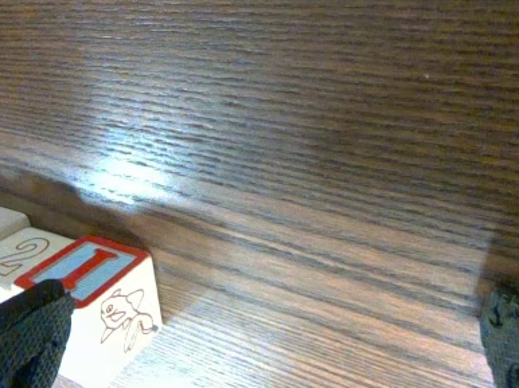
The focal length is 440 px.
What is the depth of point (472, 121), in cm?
8.8
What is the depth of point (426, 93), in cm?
9.0
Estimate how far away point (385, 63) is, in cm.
9.1
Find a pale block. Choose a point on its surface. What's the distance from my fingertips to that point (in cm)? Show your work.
Where the fingertips would meet: pixel (274, 305), depth ~ 9.5 cm
Pale block: pixel (105, 269), depth ~ 13.4 cm
Forward = object depth - fingertip depth = 13.4 - 9.5 = 3.9 cm
Right of the fingertips ~ -5.2 cm
Down from the fingertips ~ 0.4 cm
Straight-line distance = sqrt(forward**2 + right**2 + down**2) = sqrt(3.9**2 + (-5.2)**2 + 0.4**2) = 6.5 cm
